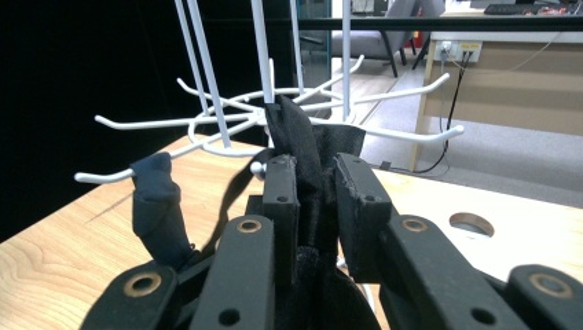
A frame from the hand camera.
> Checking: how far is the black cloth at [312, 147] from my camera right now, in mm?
That's 113 millimeters.
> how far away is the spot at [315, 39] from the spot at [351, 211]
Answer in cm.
Just about 166.7 centimeters.
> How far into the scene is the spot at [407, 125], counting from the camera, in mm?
2066 millimeters from the camera.
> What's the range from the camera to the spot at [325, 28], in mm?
The depth is 1049 millimeters.
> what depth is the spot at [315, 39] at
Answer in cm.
About 159.5 centimeters from the camera.
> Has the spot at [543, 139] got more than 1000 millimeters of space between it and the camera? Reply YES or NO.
YES.
